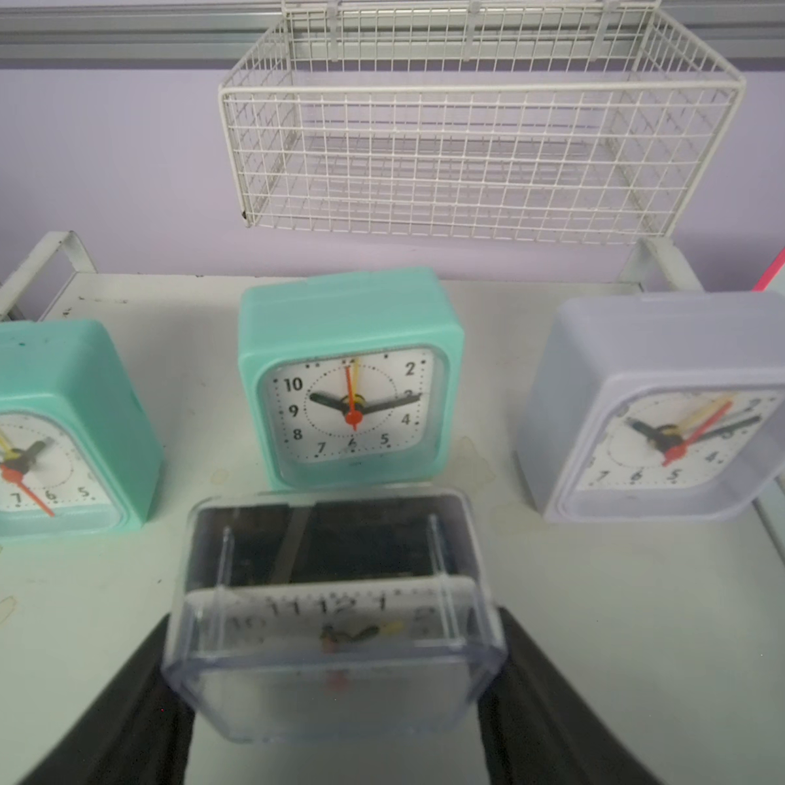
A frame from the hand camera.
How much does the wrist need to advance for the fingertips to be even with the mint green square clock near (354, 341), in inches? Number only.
1.6
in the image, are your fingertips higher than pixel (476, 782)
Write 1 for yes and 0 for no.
1
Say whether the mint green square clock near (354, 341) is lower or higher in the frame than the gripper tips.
higher
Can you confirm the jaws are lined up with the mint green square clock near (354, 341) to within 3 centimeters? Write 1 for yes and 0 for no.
0
